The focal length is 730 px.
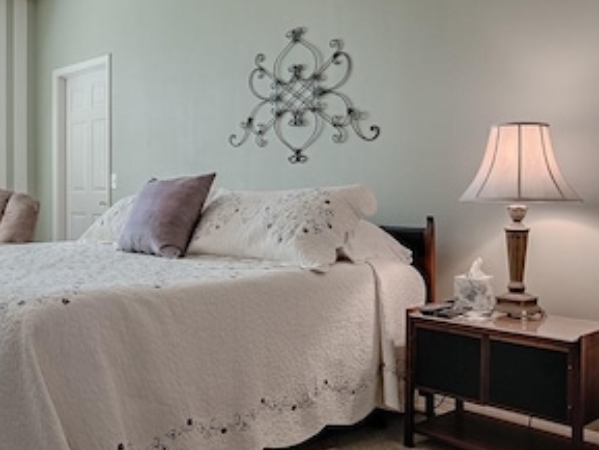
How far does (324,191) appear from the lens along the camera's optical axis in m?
3.21

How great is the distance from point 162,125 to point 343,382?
264cm

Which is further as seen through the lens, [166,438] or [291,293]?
[291,293]

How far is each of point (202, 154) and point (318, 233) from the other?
1859 millimetres

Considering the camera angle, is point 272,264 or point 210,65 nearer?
point 272,264

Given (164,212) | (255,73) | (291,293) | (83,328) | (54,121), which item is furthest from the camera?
(54,121)

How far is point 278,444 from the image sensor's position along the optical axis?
259 centimetres

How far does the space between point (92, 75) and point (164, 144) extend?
1278mm

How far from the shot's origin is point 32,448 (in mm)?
1796

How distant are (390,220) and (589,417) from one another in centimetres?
134

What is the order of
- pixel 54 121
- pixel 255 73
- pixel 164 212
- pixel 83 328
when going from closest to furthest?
pixel 83 328, pixel 164 212, pixel 255 73, pixel 54 121

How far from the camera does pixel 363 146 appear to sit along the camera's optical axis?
377 centimetres

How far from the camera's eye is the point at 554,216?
3115 millimetres

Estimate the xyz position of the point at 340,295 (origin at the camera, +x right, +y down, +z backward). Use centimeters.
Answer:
(15, 27, -291)

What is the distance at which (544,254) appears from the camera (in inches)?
124

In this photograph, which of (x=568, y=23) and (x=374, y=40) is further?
(x=374, y=40)

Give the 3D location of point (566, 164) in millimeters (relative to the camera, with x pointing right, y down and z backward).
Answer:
(1012, -236, -3061)

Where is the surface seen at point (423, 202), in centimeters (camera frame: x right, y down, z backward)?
(55, -11, -353)

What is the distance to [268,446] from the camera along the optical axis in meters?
2.56

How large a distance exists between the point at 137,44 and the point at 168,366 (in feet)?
11.3

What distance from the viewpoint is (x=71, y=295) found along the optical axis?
203 cm

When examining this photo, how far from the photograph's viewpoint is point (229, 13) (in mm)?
4424

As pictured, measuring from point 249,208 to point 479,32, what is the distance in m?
1.25
